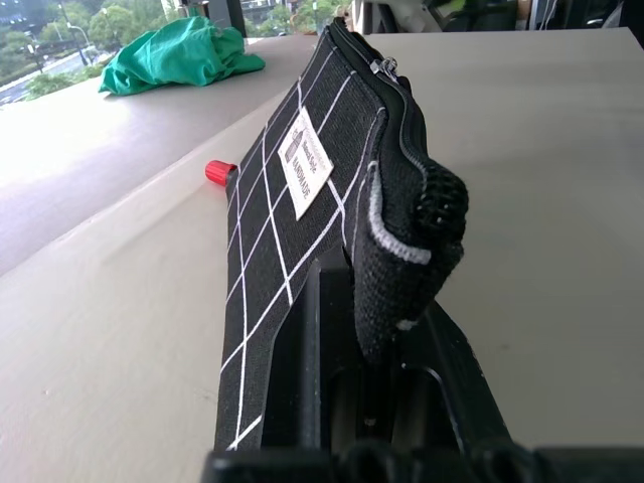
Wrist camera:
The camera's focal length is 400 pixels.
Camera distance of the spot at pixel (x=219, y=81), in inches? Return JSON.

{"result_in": 19.9}

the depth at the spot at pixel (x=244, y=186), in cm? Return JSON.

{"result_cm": 23.1}

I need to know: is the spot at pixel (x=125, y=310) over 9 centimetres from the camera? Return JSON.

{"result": true}

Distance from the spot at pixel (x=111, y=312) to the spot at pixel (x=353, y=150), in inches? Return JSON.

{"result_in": 5.2}

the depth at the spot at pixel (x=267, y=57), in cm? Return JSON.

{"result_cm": 57.4}

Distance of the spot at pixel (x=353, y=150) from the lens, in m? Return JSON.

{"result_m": 0.130}

